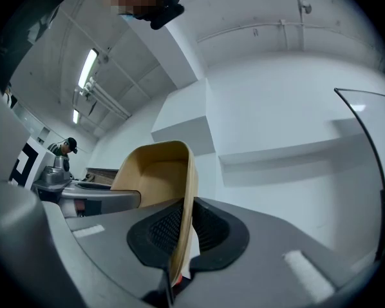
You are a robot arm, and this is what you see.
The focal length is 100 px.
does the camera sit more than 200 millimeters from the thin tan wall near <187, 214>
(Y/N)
N.
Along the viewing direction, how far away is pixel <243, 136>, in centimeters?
50.0 centimeters.
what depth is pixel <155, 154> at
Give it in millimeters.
153 millimeters.
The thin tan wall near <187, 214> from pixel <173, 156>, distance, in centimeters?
8.6 centimeters.
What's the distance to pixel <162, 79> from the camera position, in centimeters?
153.9 centimeters.
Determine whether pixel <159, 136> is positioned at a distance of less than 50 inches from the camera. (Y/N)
Y.
